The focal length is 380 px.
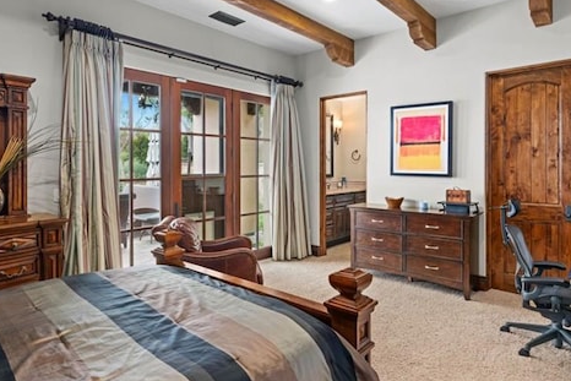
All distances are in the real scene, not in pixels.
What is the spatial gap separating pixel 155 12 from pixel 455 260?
12.9ft

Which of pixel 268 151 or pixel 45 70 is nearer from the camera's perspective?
pixel 45 70

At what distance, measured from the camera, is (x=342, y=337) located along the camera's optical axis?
1.38m

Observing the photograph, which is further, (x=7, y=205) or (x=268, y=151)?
(x=268, y=151)

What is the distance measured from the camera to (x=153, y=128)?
3851mm

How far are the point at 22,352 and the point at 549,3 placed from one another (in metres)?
4.50

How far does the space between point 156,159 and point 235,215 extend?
1352 mm

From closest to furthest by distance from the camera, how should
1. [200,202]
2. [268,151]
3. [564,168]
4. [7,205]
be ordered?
[7,205]
[564,168]
[200,202]
[268,151]

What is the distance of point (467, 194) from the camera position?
157 inches

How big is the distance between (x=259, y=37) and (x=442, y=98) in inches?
91.7

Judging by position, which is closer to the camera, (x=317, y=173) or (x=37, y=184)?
(x=37, y=184)

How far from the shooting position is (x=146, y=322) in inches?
51.6

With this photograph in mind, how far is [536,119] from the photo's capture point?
379 centimetres

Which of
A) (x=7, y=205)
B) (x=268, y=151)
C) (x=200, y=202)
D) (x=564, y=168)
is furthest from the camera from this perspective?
(x=268, y=151)

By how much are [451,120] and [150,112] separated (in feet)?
10.6

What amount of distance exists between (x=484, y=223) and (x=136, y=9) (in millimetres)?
4153

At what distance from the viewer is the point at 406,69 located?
4.48 metres

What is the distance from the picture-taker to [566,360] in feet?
8.45

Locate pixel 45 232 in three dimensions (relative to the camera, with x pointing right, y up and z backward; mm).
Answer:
(-1657, -285, -2581)

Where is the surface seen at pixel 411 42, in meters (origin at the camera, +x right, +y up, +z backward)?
(1.49, 1.76, -4.42)

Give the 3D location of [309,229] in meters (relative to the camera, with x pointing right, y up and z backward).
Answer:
(0.34, -0.56, -5.52)

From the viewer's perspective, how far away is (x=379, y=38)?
467 centimetres

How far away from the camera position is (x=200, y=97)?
432 centimetres
